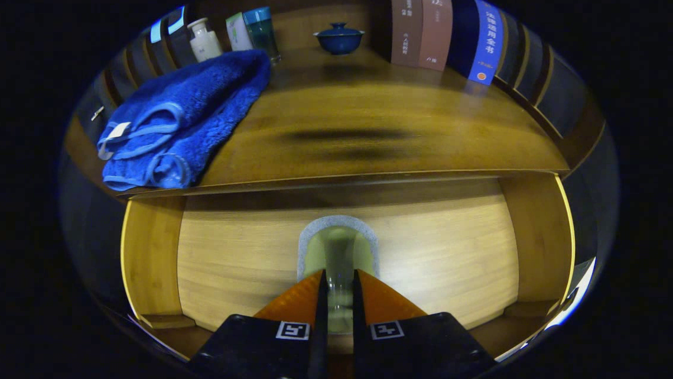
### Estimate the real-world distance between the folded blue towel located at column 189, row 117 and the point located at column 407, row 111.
about 155 mm

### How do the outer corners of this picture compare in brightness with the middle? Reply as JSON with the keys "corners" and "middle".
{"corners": "very dark, almost black", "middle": "brighter, with the wood clearly visible"}

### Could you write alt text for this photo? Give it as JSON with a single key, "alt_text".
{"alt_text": "Fisheye view of a gripper with orange fingers in front of wooden shelving that holds a blue towel, books and a small blue lidded pot"}

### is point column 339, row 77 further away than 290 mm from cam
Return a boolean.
false

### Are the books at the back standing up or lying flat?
Standing up

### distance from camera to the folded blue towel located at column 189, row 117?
about 90 mm

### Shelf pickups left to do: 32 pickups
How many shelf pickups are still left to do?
32 pickups

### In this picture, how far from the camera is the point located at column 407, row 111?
about 129 mm

